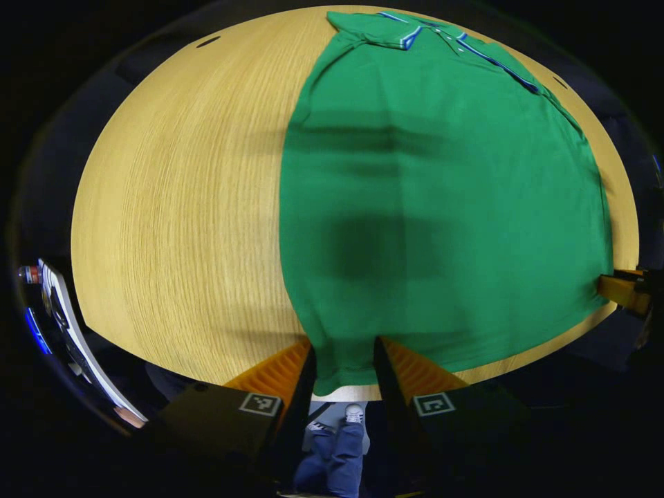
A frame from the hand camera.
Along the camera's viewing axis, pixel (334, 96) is 13 centimetres out.
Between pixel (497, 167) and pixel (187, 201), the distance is 24 centimetres.
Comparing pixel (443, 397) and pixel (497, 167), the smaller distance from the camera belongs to pixel (443, 397).
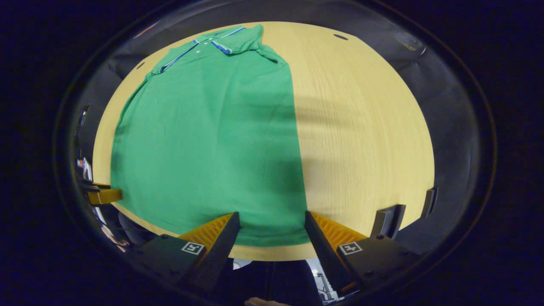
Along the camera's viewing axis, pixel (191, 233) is 8 centimetres out.
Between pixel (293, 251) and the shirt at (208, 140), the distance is 18 centimetres.
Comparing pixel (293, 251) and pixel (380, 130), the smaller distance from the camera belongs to pixel (293, 251).
